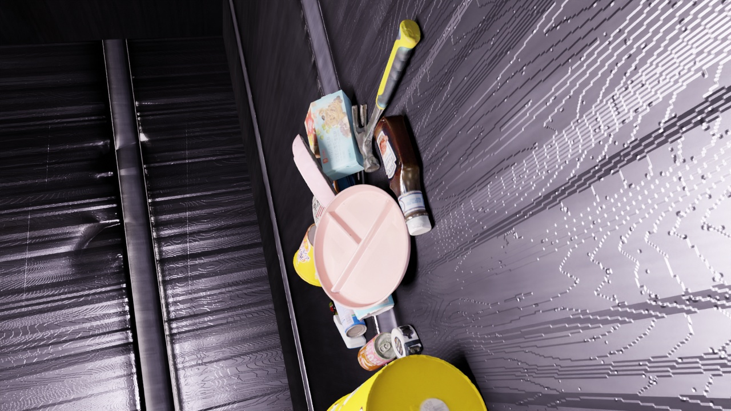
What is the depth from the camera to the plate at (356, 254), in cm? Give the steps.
Edges: (360, 184), (360, 309)
Actual size across the view ≈ 23.1 cm
Apparent size = 309 - 184 = 125 px
Focal length ≈ 520 px
Distance = focal length · actual size / apparent size = 520 · 23.1 / 125 = 96.1 cm
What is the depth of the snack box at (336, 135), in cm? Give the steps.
Edges: (327, 94), (344, 176)
Actual size across the view ≈ 17.1 cm
Apparent size = √((344 - 327)² + (176 - 94)²) = 84 px
Distance = focal length · actual size / apparent size = 520 · 17.1 / 84 = 105.9 cm
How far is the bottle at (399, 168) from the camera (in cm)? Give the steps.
Edges: (385, 116), (422, 234)
Actual size across the view ≈ 19.9 cm
Apparent size = √((422 - 385)² + (234 - 116)²) = 124 px
Distance = focal length · actual size / apparent size = 520 · 19.9 / 124 = 83.5 cm
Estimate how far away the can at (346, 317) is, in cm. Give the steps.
Edges: (335, 302), (355, 337)
Actual size across the view ≈ 9.9 cm
Apparent size = √((355 - 335)² + (337 - 302)²) = 40 px
Distance = focal length · actual size / apparent size = 520 · 9.9 / 40 = 128.7 cm
